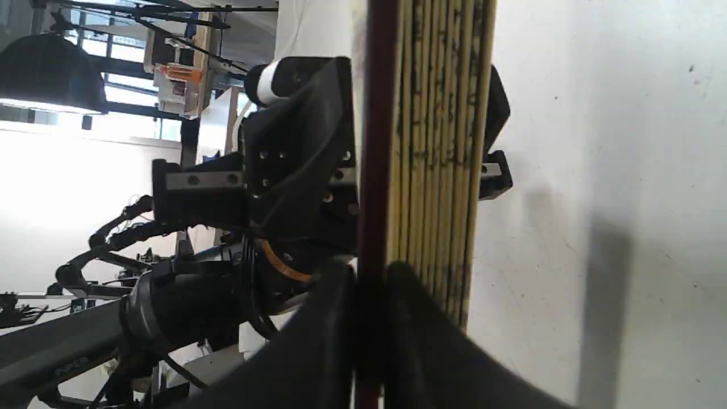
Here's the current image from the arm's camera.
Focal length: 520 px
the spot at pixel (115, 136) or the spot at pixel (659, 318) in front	The spot at pixel (659, 318)
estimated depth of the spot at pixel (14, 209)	385 cm
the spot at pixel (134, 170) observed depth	422 cm
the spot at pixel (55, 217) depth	392 cm
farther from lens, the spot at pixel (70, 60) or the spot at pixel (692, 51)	The spot at pixel (70, 60)
